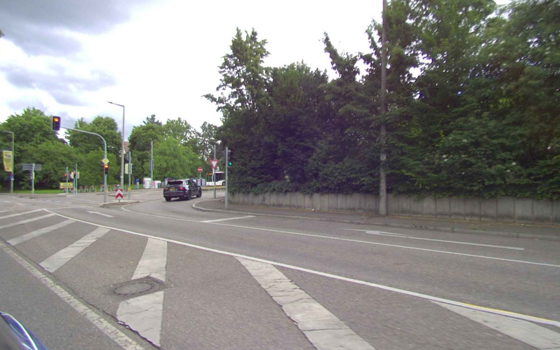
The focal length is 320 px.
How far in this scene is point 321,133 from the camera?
51.7 ft

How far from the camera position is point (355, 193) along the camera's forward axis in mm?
14550

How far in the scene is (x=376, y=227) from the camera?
34.3 feet

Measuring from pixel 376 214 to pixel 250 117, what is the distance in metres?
9.35

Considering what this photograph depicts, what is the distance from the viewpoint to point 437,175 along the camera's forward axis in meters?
11.8

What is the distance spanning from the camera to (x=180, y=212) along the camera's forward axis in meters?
17.3

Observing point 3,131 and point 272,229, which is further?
point 3,131

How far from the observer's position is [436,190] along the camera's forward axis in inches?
479

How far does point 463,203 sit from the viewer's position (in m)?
11.6

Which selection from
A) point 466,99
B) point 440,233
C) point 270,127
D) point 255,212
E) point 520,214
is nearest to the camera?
point 440,233

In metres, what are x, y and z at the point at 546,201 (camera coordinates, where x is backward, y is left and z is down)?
(-9.98, -8.41, 0.81)

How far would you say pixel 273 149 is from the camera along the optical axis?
57.0 feet

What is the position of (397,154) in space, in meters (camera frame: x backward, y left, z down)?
(-12.77, -4.70, -0.79)

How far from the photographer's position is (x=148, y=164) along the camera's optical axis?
63.9 m

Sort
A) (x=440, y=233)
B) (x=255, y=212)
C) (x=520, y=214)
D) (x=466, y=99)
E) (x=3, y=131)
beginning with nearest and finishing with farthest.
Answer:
(x=440, y=233) → (x=520, y=214) → (x=466, y=99) → (x=255, y=212) → (x=3, y=131)

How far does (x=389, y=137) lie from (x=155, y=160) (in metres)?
58.3

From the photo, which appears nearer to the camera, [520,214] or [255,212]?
[520,214]

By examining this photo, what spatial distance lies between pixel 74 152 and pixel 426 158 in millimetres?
72329

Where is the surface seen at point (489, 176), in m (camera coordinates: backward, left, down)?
(-10.73, -7.08, 0.05)

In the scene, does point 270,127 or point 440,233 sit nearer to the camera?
point 440,233

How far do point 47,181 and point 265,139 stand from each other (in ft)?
216

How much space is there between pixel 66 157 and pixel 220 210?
2607 inches

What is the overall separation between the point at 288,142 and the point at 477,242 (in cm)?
1160
